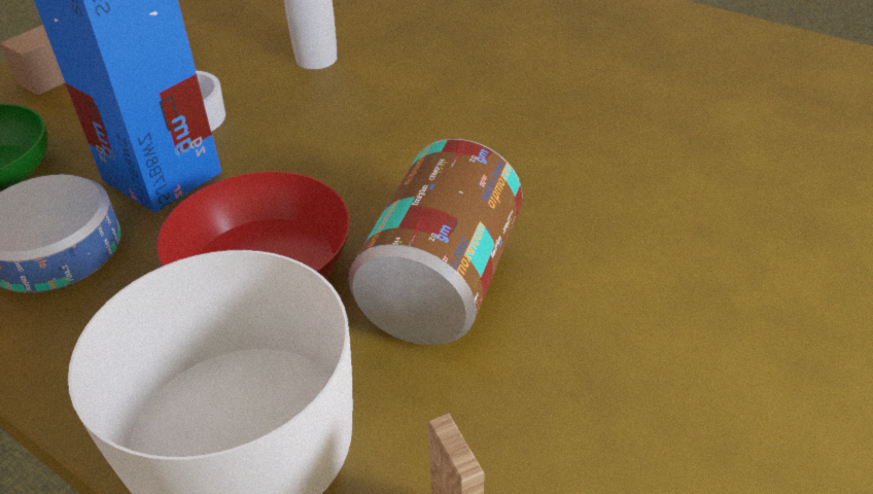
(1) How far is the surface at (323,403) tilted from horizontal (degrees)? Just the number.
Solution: 88
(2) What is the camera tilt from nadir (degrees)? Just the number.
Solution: 48
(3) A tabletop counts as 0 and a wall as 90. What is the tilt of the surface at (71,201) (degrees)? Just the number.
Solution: 0
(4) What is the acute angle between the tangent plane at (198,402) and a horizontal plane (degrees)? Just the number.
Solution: 0
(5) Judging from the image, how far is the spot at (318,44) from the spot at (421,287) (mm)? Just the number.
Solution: 340
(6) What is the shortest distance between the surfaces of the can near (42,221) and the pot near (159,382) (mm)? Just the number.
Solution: 107
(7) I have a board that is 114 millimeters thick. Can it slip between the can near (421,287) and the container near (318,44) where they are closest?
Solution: yes
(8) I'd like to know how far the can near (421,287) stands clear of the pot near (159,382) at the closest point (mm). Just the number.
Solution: 28
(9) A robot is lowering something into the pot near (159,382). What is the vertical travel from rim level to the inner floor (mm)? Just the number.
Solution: 70
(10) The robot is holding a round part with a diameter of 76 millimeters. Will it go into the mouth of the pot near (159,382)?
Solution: yes
